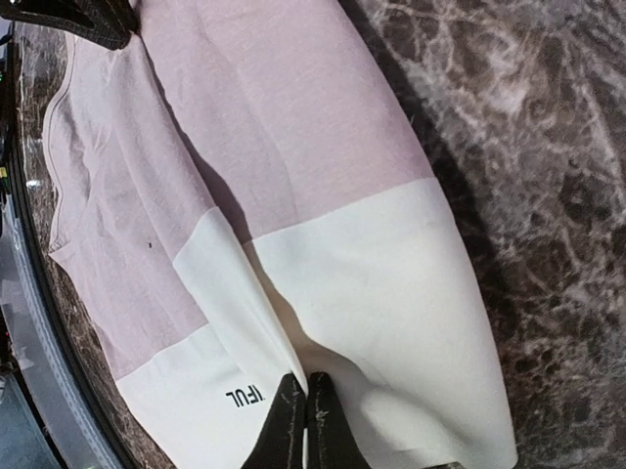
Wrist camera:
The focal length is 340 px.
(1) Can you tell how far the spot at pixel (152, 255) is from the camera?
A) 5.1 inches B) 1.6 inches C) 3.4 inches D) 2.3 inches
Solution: A
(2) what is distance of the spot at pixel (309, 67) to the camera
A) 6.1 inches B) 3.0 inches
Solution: B
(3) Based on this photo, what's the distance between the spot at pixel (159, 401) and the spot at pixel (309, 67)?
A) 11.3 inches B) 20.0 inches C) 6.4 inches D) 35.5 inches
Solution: C
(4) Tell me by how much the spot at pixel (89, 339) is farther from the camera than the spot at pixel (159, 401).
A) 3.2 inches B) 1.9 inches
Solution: B
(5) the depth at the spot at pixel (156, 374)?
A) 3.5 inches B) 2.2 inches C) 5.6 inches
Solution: C
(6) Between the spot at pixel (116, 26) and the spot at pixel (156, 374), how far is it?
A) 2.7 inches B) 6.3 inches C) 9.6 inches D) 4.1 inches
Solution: B
